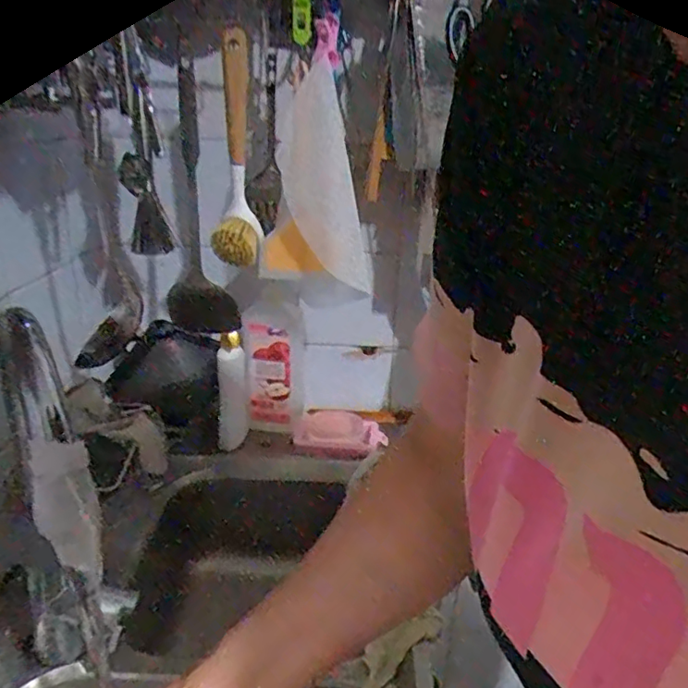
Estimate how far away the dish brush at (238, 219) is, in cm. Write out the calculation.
Opposite edges: (238, 26), (237, 266)
Real span across the view ≈ 28.6 cm
Apparent span = sqrt((238 - 237)^2 + (266 - 26)^2) = 240 px
Focal length ≈ 590 px
Distance = focal length * real span / apparent span = 590 * 28.6 / 240 = 70.3 cm
